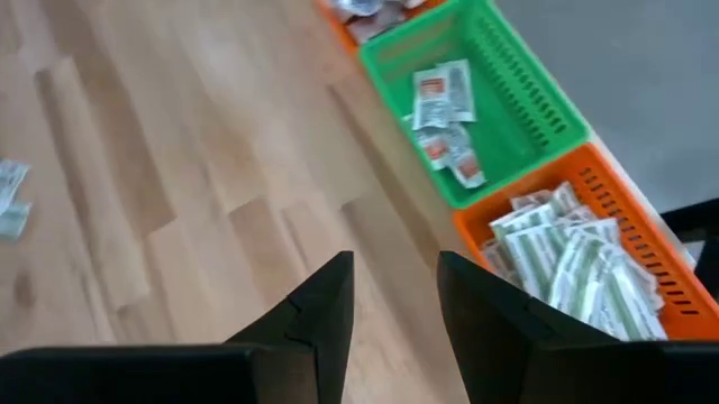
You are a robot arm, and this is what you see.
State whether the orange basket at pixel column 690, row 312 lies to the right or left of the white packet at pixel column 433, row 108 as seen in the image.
Right.
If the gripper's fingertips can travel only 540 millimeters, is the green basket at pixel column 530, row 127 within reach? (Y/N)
Y.
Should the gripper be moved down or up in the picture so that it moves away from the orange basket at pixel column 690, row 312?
Up.
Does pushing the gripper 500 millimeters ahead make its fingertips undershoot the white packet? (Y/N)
N.
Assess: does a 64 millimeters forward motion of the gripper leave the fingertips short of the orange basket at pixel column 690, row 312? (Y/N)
Y.
